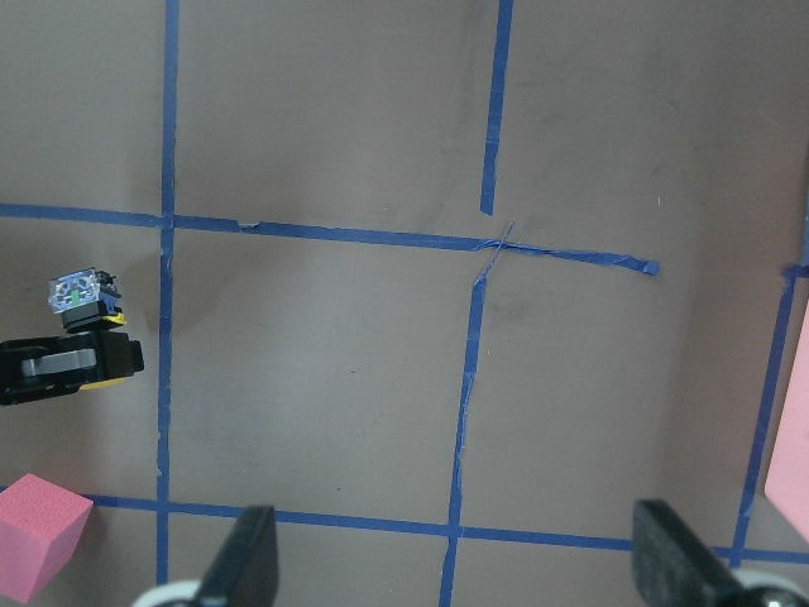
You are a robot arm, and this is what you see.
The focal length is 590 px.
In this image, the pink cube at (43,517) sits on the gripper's left.
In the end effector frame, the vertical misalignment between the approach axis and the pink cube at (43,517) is 135 mm down.
